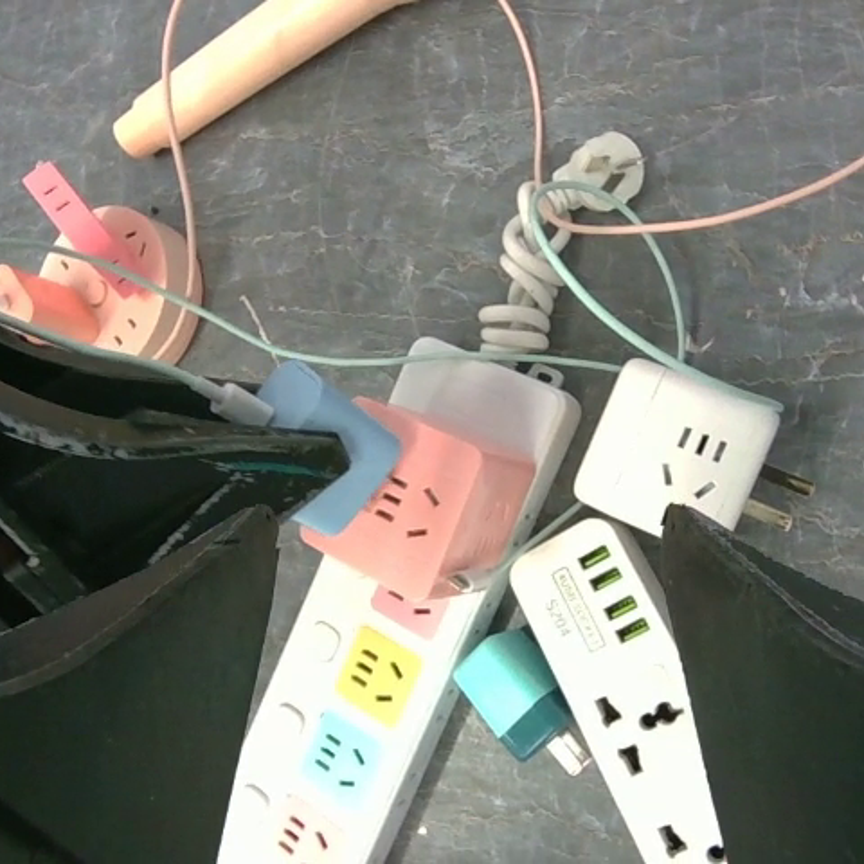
1. With x increasing toward the image's left edge, which of the teal plug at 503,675 or the short power strip at 353,711 has the larger x? Format: JSON
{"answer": "the short power strip"}
2. If this photo were printed on clear film and viewed from the back, would the short power strip at 353,711 be on the left or right of the white power strip at 587,589? Format: JSON
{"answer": "right"}
